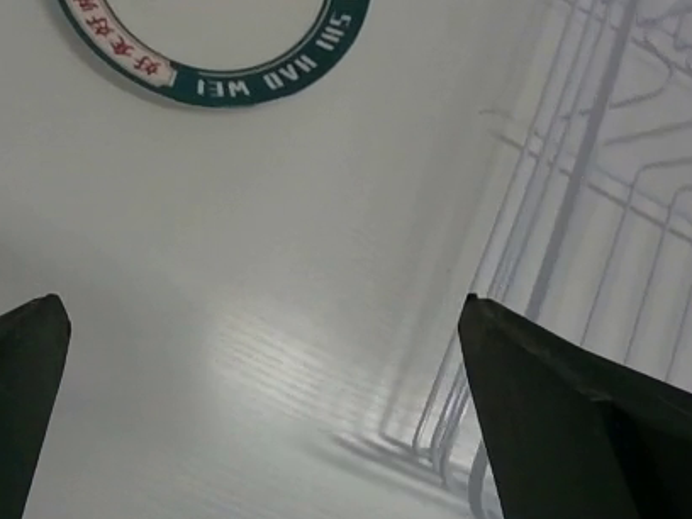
The dish rack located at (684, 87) — left of the gripper or not? Return a boolean.
Answer: False
How far should I advance the hand so its fingertips are level with the dish rack? In inches, please. Roughly is fine.
Answer: Approximately 11 in.
